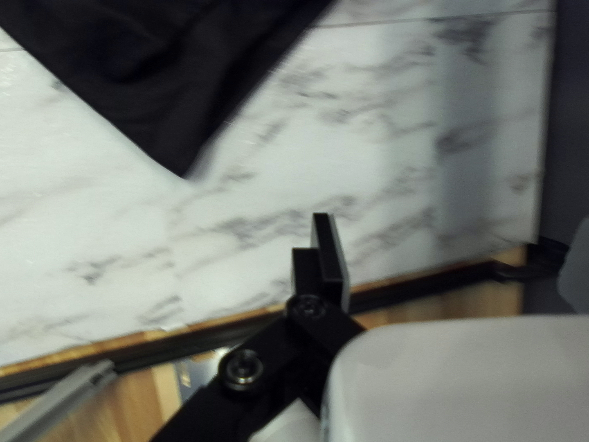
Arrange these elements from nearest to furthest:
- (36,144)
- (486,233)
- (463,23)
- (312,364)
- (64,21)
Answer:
(312,364) < (64,21) < (36,144) < (463,23) < (486,233)

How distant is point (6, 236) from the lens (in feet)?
1.205

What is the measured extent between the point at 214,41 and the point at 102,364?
323 millimetres

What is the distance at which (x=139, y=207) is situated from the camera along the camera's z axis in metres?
0.400

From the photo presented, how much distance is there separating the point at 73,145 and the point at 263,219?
190 mm

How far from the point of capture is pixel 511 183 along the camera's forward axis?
0.546 metres

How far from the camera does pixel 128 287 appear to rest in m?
0.416

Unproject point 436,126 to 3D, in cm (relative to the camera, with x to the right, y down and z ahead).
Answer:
(15.7, -10.5, 48.9)

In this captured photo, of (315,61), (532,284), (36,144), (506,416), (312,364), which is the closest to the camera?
(506,416)

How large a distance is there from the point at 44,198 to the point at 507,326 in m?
0.392

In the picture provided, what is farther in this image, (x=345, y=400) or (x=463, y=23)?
(x=463, y=23)

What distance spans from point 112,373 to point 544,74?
58.1 cm

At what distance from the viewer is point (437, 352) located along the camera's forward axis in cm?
7.6

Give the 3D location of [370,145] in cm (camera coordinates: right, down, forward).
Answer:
(8.1, -8.1, 46.7)

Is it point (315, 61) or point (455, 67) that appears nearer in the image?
point (315, 61)

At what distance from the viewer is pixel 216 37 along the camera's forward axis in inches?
15.05

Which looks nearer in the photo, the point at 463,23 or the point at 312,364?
the point at 312,364

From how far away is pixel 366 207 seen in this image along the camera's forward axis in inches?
19.09

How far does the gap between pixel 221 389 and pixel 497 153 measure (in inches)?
20.40

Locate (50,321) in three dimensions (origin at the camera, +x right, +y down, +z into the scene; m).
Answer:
(-0.232, 0.096, 0.398)

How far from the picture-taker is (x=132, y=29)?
353mm

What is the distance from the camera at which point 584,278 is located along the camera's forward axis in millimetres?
146

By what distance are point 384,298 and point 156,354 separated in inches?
10.49
